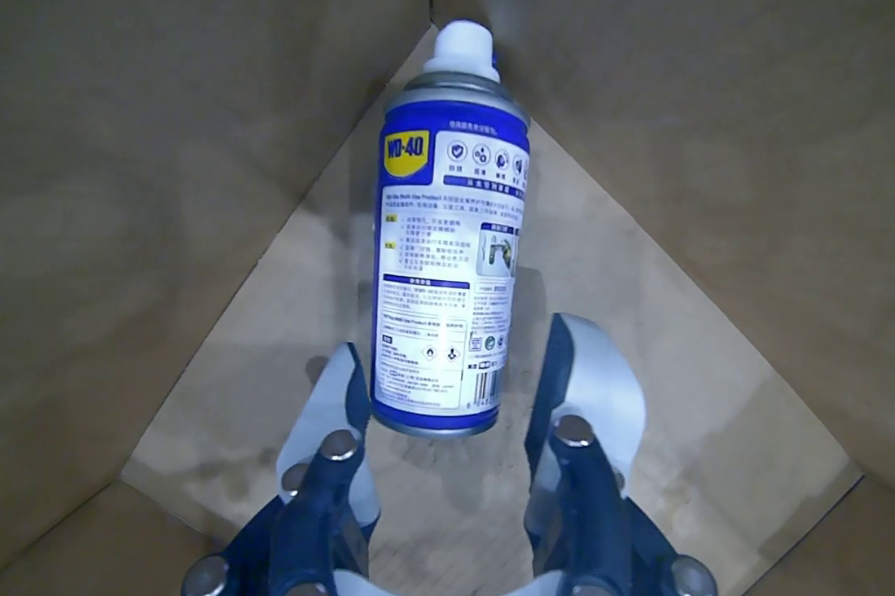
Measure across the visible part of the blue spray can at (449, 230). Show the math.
Real span ≈ 12.7 cm
Endpoints: (437, 436), (462, 21)
Apparent span = √((462 − 437)² + (436 − 21)²) = 416 px
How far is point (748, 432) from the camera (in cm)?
19.0
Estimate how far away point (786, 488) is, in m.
0.202
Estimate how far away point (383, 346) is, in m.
0.125
